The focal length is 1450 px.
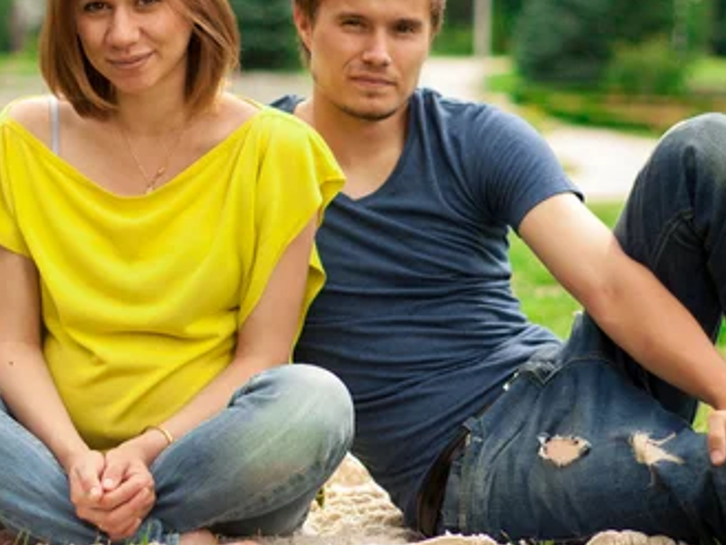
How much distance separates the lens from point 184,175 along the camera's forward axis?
3.24 meters

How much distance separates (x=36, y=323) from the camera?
10.9 ft

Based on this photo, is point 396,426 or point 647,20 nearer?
point 396,426

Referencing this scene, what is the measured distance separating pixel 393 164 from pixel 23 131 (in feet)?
2.82

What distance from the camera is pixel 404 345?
3.29 m

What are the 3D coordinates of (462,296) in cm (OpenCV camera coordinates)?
(23, 6, 334)

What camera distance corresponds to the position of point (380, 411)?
3.31 m

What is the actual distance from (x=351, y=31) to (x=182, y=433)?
983 millimetres

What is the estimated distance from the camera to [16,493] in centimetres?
307

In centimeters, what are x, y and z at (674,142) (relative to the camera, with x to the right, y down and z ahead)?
(64, -27, 298)

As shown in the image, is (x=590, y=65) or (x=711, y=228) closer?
(x=711, y=228)

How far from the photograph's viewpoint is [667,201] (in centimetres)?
300

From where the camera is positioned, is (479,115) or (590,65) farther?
(590,65)

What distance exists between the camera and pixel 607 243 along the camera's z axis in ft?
10.1

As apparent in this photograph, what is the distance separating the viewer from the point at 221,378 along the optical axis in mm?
3198

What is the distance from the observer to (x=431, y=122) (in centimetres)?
339

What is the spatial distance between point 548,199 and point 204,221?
0.77 m

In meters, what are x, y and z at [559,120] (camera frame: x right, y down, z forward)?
(4.41, -3.42, 32.52)

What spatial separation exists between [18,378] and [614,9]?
38391 mm

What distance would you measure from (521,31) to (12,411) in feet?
127

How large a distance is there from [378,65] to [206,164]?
448 mm
